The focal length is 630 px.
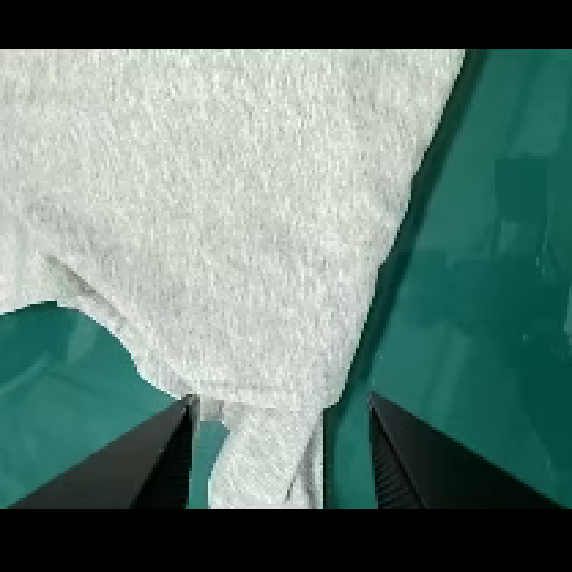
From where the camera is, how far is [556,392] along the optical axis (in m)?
0.264

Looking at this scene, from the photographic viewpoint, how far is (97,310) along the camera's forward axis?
302 millimetres

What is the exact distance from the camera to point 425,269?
272mm

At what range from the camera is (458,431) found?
27.8 cm

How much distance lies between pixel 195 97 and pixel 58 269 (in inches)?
4.17

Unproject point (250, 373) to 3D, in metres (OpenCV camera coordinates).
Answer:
(-0.016, 0.041, 0.289)

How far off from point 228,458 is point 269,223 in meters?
0.119

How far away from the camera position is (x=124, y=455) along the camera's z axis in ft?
0.408

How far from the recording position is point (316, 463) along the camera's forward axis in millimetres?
295

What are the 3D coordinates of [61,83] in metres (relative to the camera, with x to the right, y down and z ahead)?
(-0.102, -0.092, 0.283)

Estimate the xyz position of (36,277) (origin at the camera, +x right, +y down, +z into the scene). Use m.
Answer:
(-0.123, -0.004, 0.304)

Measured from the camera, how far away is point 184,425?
0.486ft

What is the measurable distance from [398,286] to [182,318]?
0.325 ft

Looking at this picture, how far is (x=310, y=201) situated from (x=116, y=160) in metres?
0.091

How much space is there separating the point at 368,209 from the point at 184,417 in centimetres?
14.3

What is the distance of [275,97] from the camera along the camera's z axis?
0.263 metres

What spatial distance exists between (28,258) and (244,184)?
117 mm

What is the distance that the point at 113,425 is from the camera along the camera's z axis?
330 millimetres
